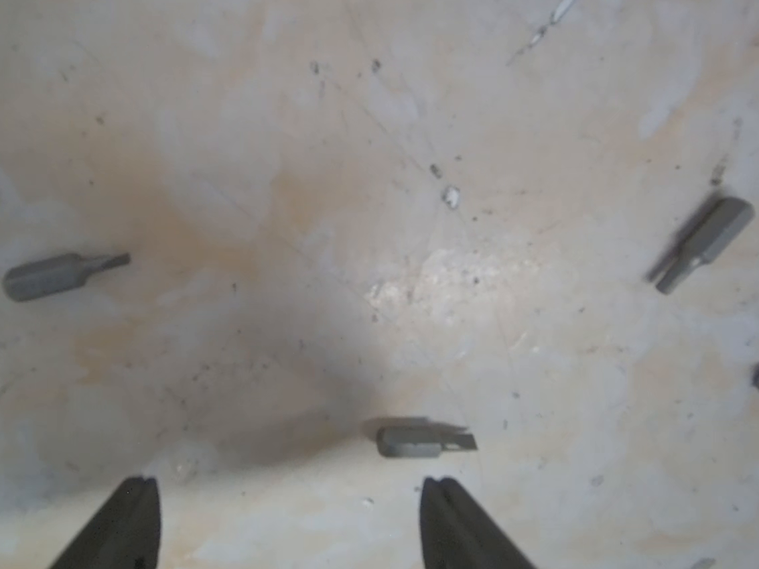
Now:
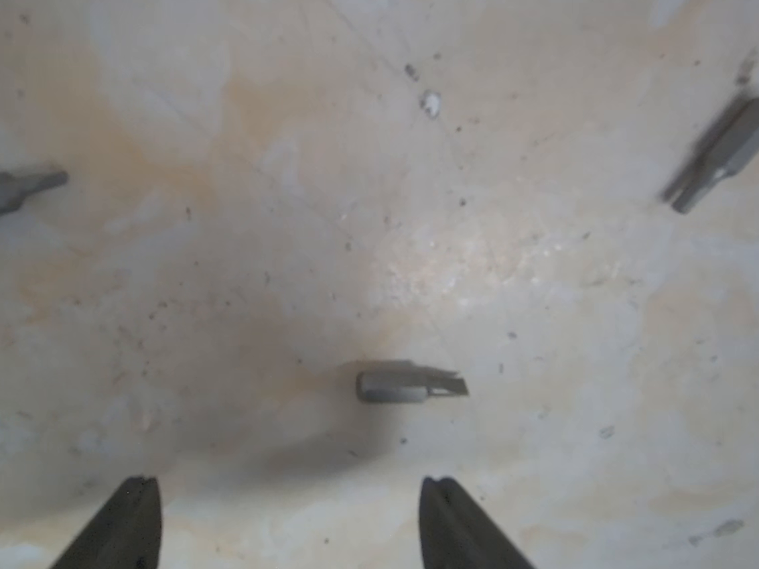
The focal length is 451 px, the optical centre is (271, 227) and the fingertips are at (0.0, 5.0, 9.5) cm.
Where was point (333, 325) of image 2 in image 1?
[359, 386]
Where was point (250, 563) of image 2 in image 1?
out of view
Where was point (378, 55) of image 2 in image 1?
[407, 156]
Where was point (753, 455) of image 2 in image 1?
[724, 500]
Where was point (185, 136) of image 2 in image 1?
[235, 222]
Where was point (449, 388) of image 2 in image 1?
[460, 444]
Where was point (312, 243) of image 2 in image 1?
[343, 315]
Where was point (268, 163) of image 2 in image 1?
[307, 246]
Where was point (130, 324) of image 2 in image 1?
[175, 384]
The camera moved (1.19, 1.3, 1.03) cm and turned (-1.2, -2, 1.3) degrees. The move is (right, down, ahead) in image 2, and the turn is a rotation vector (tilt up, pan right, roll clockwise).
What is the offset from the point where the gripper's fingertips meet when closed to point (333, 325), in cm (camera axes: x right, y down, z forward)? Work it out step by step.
Same point in image 1: (359, 386)
Lens distortion: small, but non-square pixels can throw off triangulation
Depth by eye ≈ 9.7 cm
Right of the camera = (x − centre x) × depth ÷ focal length = (333 − 271) × 9.7 ÷ 451 = 1.3 cm
Down from the camera = (y − centre y) × depth ÷ focal length = (325 − 227) × 9.7 ÷ 451 = 2.1 cm
Offset = (right, down, depth) − fingertips = (1.3, 2.1, 9.7) − (0.0, 5.0, 9.5) = (1.3, -2.9, 0.2) cm
Would the fingertips close on that exact spot? no
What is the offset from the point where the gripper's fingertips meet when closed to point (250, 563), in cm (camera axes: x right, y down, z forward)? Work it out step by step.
Same point in image 1: out of view, so can't triangulate
Depth by eye ≈ 11.3 cm
Right of the camera ≈ -0.6 cm
Down from the camera ≈ 7.9 cm
Offset = (right, down, depth) − fingertips = (-0.6, 7.9, 11.3) − (0.0, 5.0, 9.5) = (-0.6, 2.9, 1.8) cm
Would the fingertips close on that exact spot? no
